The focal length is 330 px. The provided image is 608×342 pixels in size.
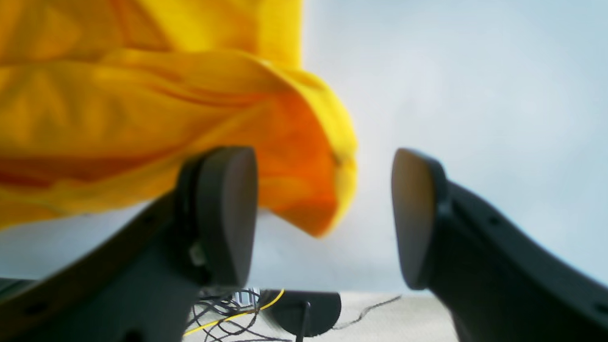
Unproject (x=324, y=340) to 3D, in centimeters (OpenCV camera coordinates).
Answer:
(6.6, 52.7, 100.7)

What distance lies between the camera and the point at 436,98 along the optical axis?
7.60 inches

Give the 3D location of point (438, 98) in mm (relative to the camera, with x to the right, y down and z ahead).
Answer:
(79, -42, 193)

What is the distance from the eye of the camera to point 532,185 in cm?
19.2

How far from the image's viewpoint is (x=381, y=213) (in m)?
0.20

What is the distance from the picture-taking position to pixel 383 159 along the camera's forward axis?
197mm

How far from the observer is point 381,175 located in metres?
0.20

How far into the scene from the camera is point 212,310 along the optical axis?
1.01 m

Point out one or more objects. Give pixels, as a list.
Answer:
- T-shirt (83,108)

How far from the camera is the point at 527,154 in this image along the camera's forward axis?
191 millimetres

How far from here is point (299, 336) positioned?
2.866 ft
